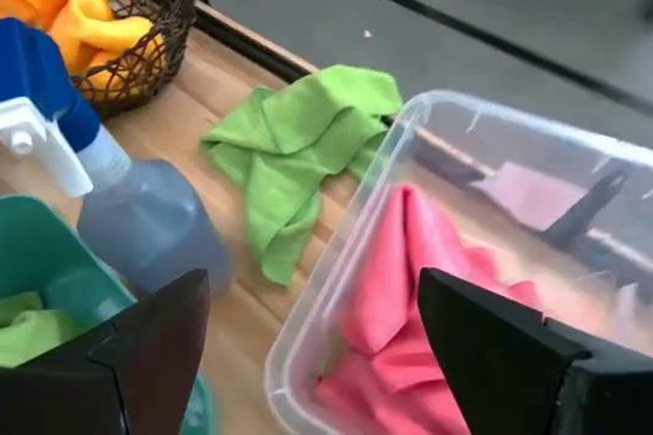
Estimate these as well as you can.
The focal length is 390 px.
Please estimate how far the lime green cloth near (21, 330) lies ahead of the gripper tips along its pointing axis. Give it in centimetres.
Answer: 13.3
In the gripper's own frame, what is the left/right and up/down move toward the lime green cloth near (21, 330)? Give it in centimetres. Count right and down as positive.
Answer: [-19.5, 11.4]
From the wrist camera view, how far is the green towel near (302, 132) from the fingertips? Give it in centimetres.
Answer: 34.9
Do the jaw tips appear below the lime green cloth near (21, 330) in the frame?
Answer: no
